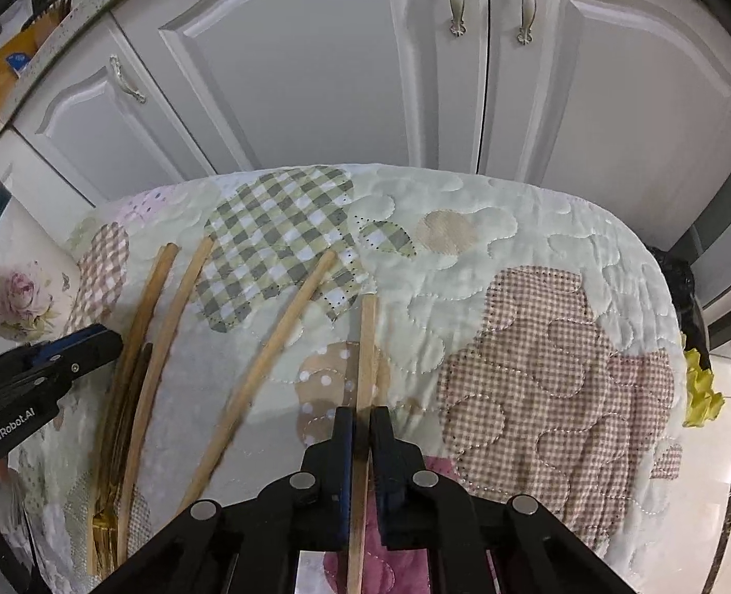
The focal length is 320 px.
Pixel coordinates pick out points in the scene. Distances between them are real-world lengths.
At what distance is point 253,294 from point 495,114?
0.38 m

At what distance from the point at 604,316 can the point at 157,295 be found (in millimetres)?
250

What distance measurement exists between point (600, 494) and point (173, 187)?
0.34 metres

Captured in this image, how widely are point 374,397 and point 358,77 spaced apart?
1.243 feet

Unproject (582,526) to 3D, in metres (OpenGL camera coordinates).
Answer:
(0.093, -0.090, -0.083)

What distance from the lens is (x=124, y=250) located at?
20.2 centimetres

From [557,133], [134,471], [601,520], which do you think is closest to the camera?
[601,520]

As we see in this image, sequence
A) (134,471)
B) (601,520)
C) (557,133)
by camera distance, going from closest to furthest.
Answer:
(601,520)
(134,471)
(557,133)

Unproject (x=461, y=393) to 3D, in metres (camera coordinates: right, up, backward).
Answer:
(0.039, -0.038, -0.121)

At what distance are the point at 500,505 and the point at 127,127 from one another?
66.7 cm

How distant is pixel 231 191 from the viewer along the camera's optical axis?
0.653 ft

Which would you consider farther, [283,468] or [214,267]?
[214,267]

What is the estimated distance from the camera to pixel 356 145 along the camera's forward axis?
1.444 ft

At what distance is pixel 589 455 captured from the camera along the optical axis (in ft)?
0.32

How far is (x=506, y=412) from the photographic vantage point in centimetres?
11.4

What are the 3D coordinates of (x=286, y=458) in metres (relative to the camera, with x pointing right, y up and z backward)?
(-0.034, -0.068, -0.120)

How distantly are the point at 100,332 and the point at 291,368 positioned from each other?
0.13 metres

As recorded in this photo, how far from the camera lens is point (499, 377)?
12.1 cm

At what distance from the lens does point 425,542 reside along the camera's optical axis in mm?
58

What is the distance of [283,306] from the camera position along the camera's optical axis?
152mm

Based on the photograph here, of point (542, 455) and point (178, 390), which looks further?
point (178, 390)

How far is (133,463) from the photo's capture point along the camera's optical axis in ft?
0.41

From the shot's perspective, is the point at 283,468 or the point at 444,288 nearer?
the point at 283,468
